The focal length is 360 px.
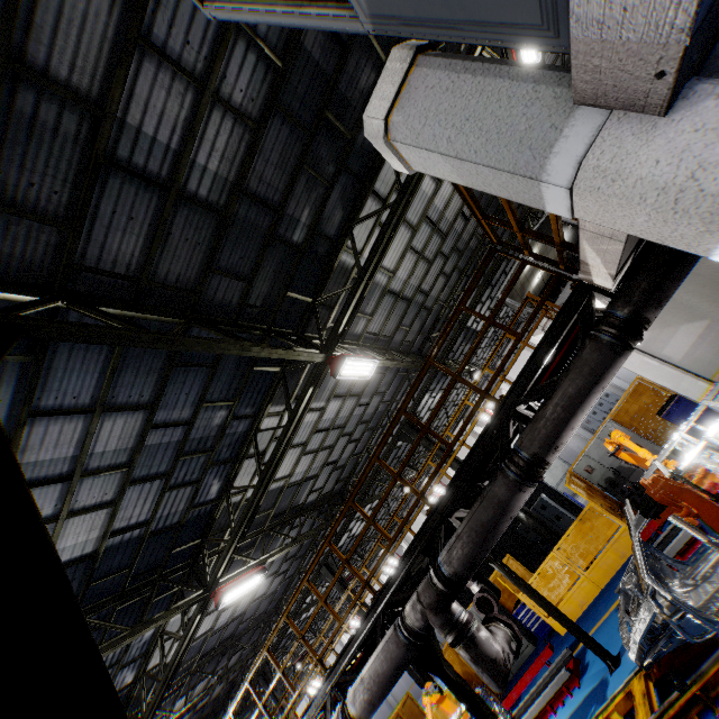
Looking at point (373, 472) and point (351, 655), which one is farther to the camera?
point (373, 472)

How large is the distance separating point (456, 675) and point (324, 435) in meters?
8.14

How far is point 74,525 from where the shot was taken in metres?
6.96

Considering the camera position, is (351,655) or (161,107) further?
(351,655)

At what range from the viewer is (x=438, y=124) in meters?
2.14

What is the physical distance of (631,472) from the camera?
11.4m

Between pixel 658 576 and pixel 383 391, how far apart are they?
9777 millimetres

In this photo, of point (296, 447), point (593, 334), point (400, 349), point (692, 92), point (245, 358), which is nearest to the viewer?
point (692, 92)

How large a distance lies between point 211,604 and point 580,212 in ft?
53.3

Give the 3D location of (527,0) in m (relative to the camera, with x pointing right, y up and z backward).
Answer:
(0.66, 1.41, -1.41)

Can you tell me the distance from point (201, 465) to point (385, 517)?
2195cm

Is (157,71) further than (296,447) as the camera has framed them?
No

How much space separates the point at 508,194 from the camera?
2295 millimetres

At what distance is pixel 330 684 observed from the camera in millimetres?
6555

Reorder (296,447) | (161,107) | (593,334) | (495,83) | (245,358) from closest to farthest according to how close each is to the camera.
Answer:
(495,83), (593,334), (161,107), (245,358), (296,447)

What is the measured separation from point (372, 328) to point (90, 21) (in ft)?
28.7

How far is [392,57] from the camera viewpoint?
229 cm

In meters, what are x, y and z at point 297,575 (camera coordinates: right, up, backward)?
(-3.26, -11.32, -18.81)

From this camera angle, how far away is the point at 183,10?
433cm

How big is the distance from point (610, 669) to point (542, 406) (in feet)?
23.8

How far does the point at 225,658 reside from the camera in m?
17.2

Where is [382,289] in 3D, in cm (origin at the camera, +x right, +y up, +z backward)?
(69, 210, -1077)

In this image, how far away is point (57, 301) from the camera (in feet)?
15.4
